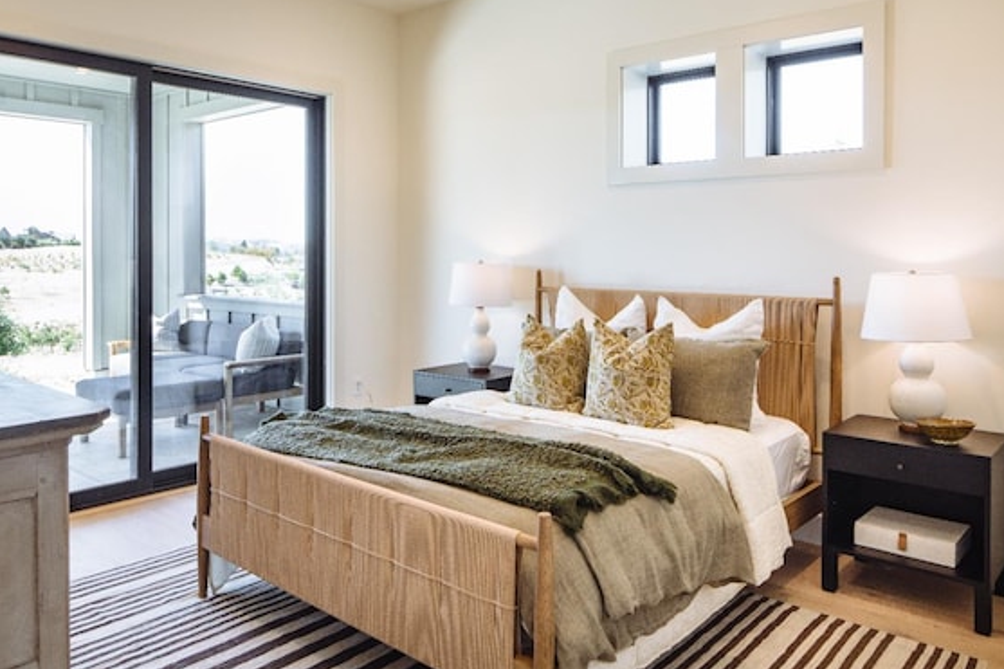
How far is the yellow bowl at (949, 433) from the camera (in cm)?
299.4
